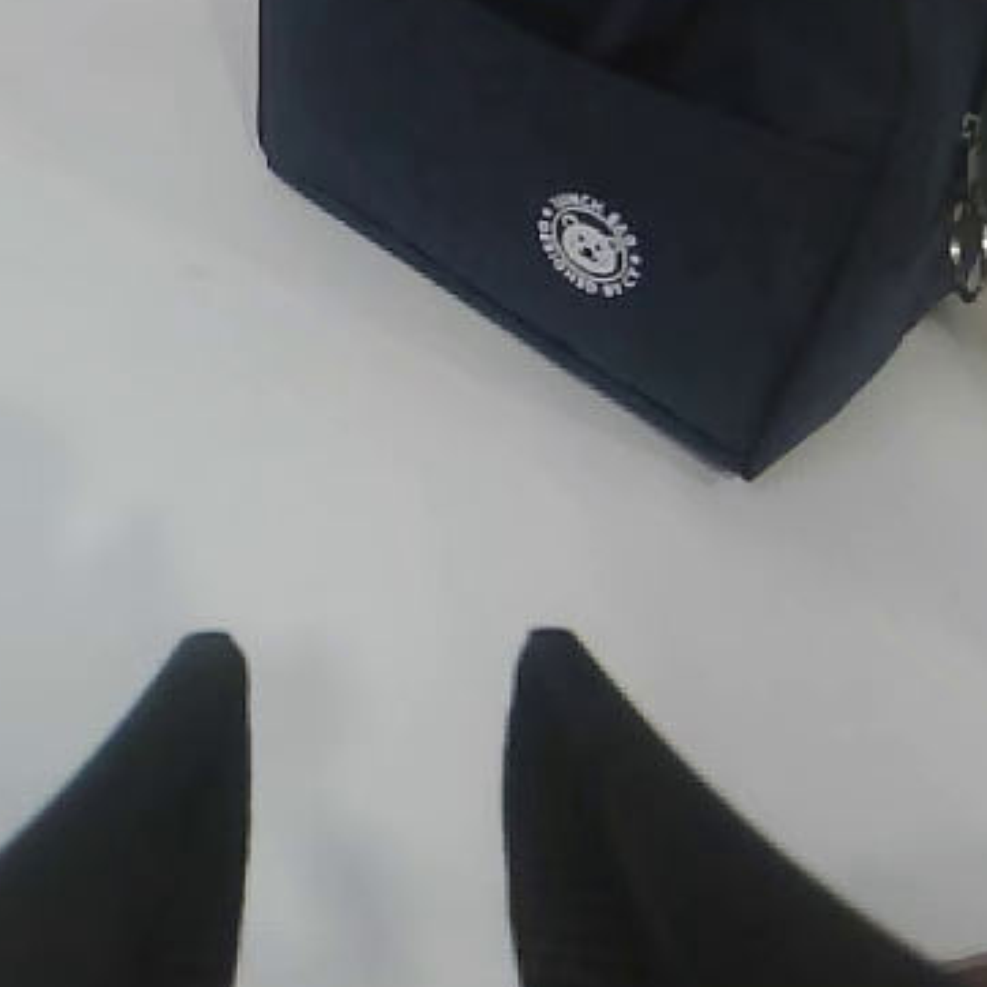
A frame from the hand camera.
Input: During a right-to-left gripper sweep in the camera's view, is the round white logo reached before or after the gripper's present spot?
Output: Before
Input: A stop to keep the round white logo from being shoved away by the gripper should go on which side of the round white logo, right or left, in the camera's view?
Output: Right
